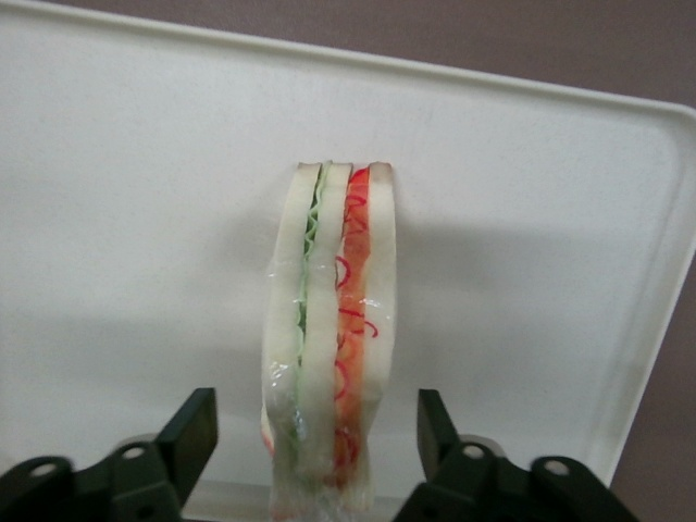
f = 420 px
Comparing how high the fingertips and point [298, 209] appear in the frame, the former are lower.
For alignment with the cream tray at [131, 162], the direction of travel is left.
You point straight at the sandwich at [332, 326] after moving 0.006 m right and 0.034 m up.
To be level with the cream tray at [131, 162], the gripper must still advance 0.058 m.
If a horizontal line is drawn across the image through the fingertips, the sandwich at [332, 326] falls above it.
